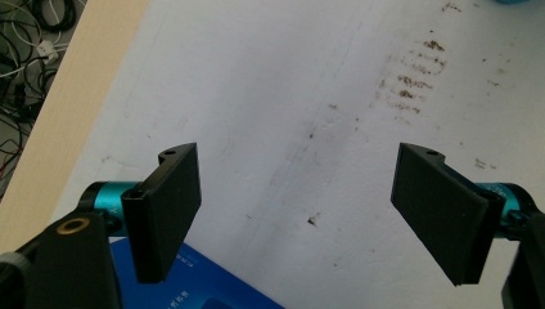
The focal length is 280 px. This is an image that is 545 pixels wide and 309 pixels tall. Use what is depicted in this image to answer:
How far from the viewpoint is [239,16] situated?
260 millimetres

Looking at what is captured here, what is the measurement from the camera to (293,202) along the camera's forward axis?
0.814 feet

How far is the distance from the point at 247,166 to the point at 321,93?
0.307 feet

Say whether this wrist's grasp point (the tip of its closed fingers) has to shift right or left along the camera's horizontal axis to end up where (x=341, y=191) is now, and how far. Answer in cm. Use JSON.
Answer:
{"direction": "right", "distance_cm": 5.0}

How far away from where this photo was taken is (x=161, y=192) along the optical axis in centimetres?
7.4

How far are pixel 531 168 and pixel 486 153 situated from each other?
0.033 m

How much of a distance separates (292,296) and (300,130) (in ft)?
0.485

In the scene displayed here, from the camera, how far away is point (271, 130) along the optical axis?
0.253 metres

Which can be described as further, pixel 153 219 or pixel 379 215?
pixel 379 215

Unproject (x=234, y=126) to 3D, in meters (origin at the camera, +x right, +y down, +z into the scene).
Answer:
(-0.034, -0.025, 0.259)

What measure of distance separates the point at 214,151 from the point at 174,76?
0.085 metres

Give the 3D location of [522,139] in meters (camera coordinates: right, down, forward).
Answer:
(0.196, -0.011, 0.215)

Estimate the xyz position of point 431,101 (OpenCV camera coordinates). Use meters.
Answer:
(0.132, -0.043, 0.228)

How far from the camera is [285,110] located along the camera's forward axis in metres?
0.251

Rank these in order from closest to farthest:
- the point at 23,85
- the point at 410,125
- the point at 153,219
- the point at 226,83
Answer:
the point at 153,219 → the point at 410,125 → the point at 226,83 → the point at 23,85

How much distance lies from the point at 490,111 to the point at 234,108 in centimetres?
21.3

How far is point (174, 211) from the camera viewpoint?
3.24 inches

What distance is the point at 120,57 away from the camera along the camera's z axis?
0.307 m

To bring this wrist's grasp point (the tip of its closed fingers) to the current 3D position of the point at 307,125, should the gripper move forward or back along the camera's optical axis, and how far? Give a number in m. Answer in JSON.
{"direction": "forward", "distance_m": 0.134}

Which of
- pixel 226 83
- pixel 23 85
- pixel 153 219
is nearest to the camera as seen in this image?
pixel 153 219

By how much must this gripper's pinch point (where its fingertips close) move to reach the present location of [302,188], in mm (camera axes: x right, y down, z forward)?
(17, 24, 134)

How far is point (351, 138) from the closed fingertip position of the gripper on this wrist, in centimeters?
14.1

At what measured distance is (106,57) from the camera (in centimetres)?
31.0

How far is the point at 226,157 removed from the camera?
26.0 cm

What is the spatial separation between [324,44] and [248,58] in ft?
0.228
